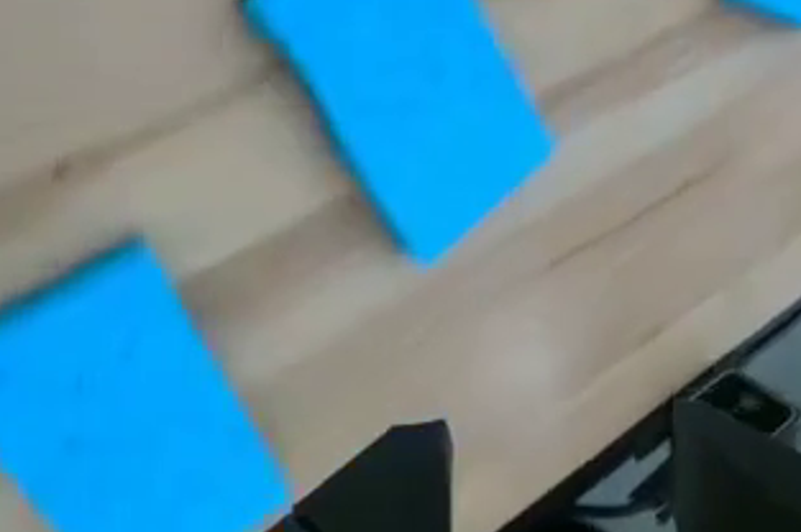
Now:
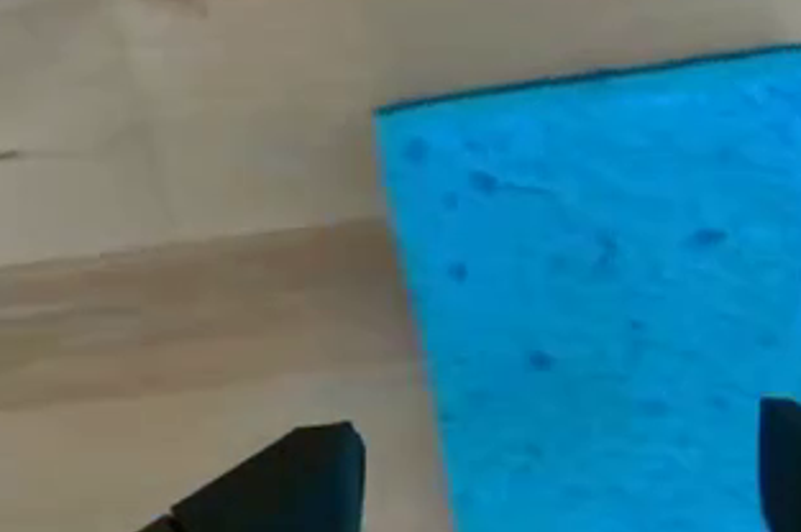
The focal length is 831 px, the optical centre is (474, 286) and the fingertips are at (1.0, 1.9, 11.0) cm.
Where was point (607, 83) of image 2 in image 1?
[41, 297]
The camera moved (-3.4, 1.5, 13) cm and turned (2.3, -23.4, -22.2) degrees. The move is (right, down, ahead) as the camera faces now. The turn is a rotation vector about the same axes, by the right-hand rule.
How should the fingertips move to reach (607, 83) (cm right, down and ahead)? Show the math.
Same point in image 1: (41, 297)
Lens distortion: small
Corrected for the turn = (41, 297) rotated by (-2.3, 23.4, 22.2) degrees = (425, 242)
Disparity in x = 425 − 607 = -182 px
Pixels from centre = 425 − 474 = -49 px
Depth = (focal length × move right − pixels from centre × move ahead) ÷ disparity = (831 × (-3.4) − (-49) × 13) ÷ (-182) = (-2825.4 − (-637)) ÷ (-182) = -2188.4 ÷ (-182) = 12.0 cm
Right of the camera = (x − centre x) × depth ÷ focal length = (607 − 474) × 12.0 ÷ 831 = 1.9 cm
Down from the camera = (y − centre y) × depth ÷ focal length = (83 − 286) × 12.0 ÷ 831 = -2.9 cm
Offset = (right, down, depth) − fingertips = (1.9, -2.9, 12.0) − (1.0, 1.9, 11.0) = (0.9, -4.8, 1.0) cm
Between the fingers? no
